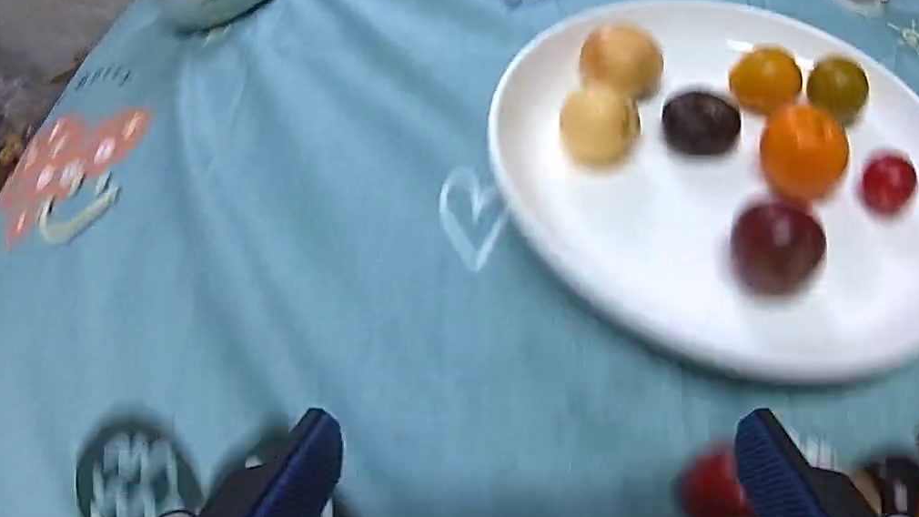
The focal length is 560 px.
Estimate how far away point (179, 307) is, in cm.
23.4
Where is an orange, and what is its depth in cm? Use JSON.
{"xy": [806, 145], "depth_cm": 23.4}
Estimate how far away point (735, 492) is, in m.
0.162
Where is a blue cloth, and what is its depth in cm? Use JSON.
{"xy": [300, 239], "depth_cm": 25.5}
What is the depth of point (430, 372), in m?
0.215
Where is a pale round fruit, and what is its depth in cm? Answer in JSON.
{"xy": [619, 55], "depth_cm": 28.4}
